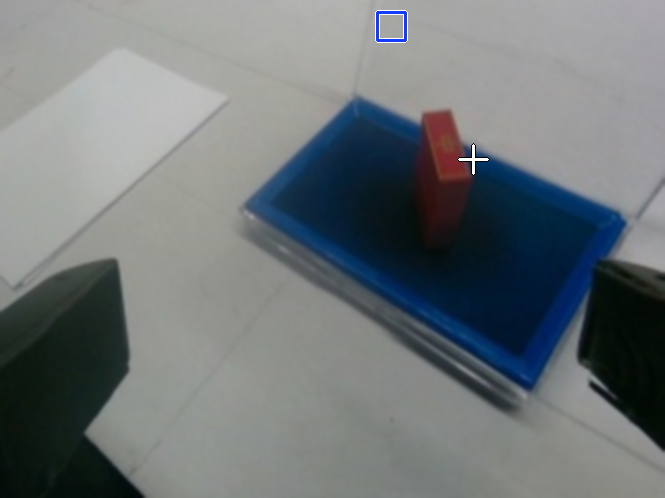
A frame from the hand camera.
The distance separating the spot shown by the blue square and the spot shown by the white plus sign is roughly 13.3 centimeters.
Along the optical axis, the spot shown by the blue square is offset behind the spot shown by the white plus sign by 8.3 centimeters.
